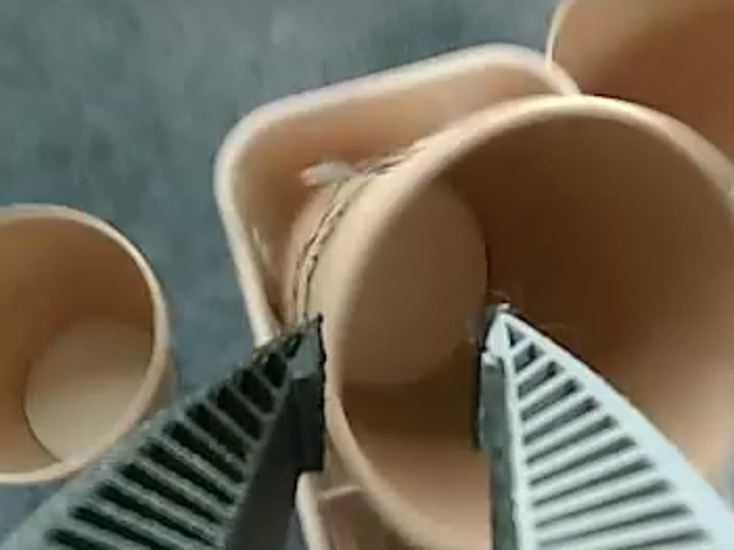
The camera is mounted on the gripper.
Query: Can you estimate how far the spot at (17, 461) is from the spot at (362, 65) (m)?
Result: 0.190 m.
Query: Measure how far the spot at (147, 86) and the spot at (678, 97) are from each other. (Unit: m)
Result: 0.195 m.
Query: closest to cam between the spot at (274, 385) and the spot at (147, 86)?
Result: The spot at (274, 385).
Query: Measure the spot at (274, 385) to the spot at (630, 82), straight line. (Unit: m)
Result: 0.238 m.
